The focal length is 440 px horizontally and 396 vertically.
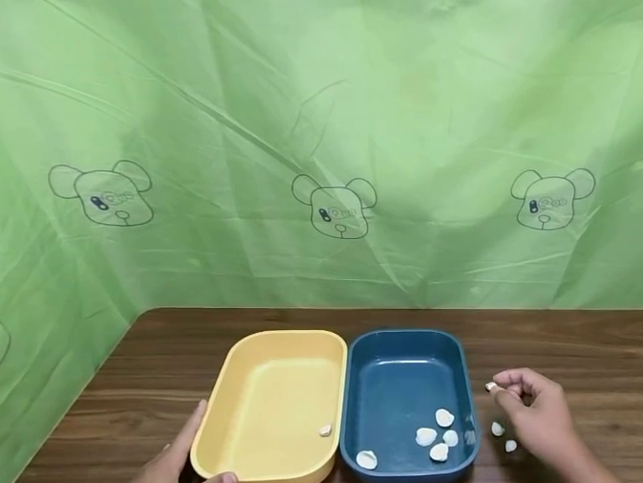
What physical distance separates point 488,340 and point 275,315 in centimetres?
38.6

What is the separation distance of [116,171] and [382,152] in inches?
14.54

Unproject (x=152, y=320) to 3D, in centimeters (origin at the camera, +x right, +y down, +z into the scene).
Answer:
(-28.2, 15.6, 83.4)

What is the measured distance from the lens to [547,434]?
40.3 centimetres

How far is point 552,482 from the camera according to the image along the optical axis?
0.467m

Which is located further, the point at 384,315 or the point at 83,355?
the point at 384,315

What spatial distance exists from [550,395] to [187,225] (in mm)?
571

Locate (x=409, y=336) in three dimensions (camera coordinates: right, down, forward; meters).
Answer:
(0.128, 0.155, 0.632)

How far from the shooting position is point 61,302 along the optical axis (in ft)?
2.237

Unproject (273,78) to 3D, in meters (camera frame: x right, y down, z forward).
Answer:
(-0.051, -0.212, 0.578)

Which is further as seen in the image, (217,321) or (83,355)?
(217,321)

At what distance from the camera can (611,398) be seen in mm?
549

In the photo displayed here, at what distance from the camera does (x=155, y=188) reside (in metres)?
0.712

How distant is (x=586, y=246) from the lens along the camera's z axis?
2.144 ft

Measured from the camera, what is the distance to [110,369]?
738 millimetres

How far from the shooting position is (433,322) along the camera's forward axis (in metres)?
0.761

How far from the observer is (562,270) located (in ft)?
2.205

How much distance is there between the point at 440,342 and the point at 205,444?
33.3 cm

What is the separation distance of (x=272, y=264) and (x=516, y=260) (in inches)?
15.86

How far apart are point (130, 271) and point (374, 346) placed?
41.5cm
